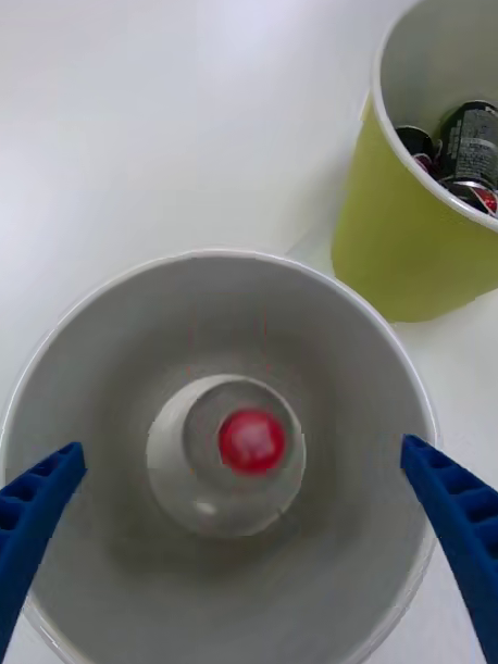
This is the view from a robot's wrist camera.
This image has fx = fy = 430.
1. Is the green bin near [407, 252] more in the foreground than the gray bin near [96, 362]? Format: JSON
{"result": false}
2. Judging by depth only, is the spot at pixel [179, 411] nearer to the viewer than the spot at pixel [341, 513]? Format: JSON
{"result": false}
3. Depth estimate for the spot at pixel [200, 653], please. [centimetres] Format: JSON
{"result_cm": 21.0}
